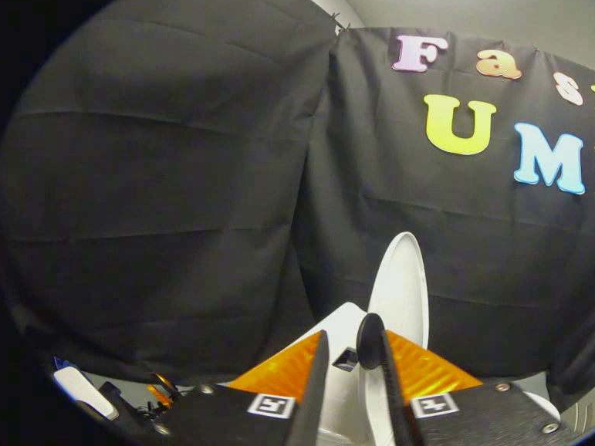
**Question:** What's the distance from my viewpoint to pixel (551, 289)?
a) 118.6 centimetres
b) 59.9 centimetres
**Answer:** b

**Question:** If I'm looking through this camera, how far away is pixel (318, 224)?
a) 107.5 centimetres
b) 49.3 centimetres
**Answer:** a

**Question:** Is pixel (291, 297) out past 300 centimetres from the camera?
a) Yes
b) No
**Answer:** b

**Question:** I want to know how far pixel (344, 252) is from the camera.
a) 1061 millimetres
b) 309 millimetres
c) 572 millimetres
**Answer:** a

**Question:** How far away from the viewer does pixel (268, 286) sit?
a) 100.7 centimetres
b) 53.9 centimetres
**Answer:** a

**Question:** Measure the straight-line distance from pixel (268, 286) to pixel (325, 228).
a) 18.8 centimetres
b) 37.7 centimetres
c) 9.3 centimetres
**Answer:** b

